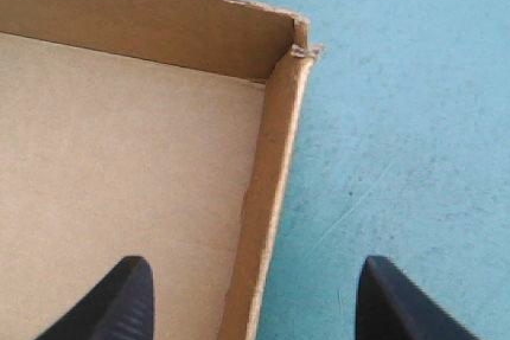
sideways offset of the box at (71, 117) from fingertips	left 0.09 m
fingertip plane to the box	0.19 m
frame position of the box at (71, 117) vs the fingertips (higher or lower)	higher
